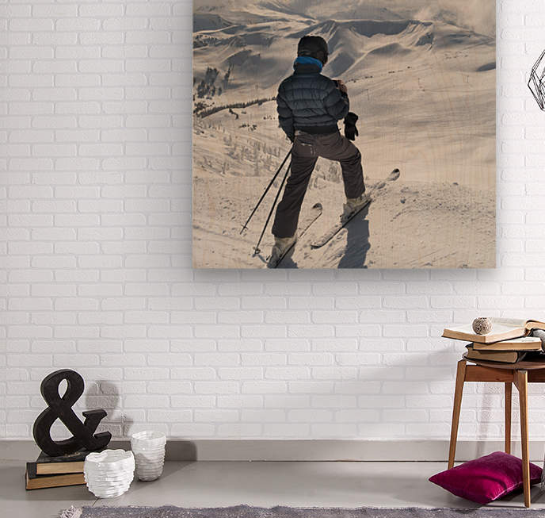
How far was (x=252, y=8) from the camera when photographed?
10.8ft

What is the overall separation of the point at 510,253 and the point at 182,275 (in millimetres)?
1550

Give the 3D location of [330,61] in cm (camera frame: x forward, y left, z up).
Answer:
(330, -27, 91)

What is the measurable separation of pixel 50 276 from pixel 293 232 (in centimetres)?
117

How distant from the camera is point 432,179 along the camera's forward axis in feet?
10.8

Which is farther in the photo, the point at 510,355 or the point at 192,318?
the point at 192,318

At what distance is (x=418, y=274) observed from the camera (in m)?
3.39

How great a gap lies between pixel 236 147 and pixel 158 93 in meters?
0.46

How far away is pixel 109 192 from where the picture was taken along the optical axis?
3.43m

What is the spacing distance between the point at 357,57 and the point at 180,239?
3.89ft

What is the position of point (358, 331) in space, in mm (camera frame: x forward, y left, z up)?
(3414, -405, -339)

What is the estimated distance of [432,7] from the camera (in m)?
3.25

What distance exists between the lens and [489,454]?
319cm

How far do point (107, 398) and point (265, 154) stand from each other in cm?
137

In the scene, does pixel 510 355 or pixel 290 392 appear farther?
pixel 290 392

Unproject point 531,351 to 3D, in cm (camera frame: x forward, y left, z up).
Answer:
(303, -109, -39)

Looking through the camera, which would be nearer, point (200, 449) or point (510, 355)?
point (510, 355)

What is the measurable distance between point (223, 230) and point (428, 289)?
1.00 meters

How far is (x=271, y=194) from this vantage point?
3.34m

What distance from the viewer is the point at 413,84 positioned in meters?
3.28

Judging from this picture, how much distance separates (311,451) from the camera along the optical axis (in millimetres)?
3414
